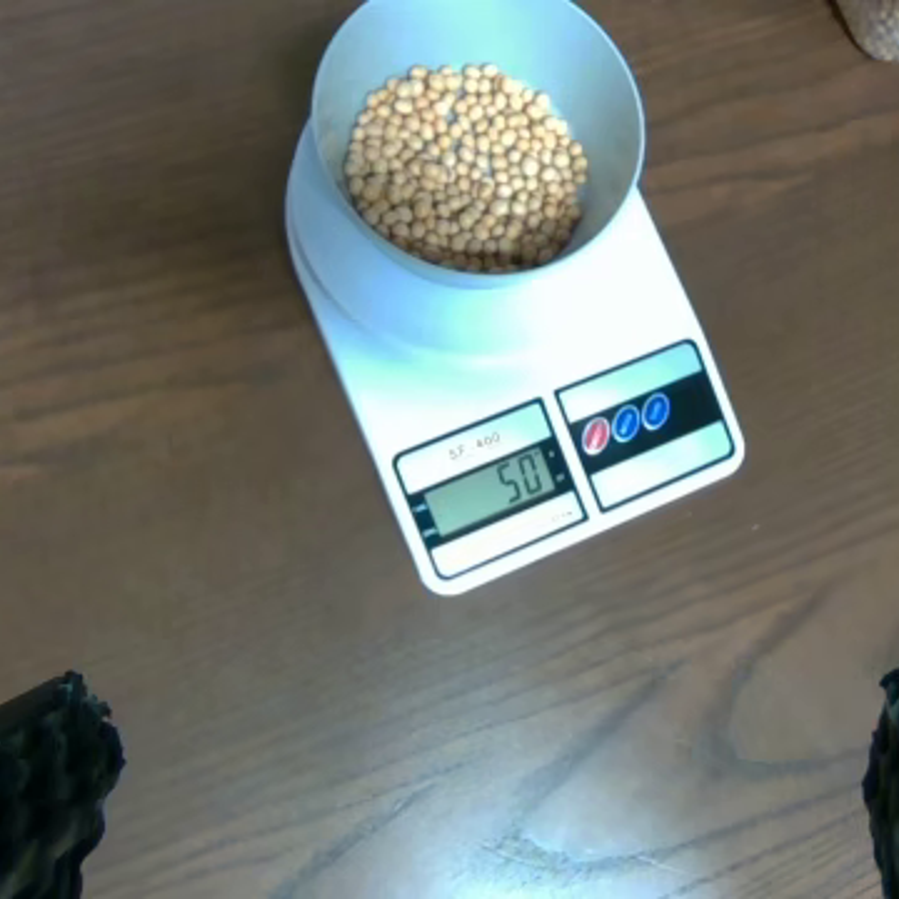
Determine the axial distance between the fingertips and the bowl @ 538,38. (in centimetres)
Roughly 27.8 centimetres.
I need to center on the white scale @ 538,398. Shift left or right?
Pretty sure it's right.
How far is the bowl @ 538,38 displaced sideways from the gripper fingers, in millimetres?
Looks like 14 millimetres right.
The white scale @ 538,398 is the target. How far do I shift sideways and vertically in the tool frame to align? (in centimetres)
The gripper should go 1.6 centimetres right and 5.8 centimetres down.
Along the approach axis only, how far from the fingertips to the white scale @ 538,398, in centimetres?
Roughly 24.4 centimetres.
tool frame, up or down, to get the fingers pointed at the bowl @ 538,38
In the tool frame, pointing straight at the bowl @ 538,38 requires the gripper to move up.
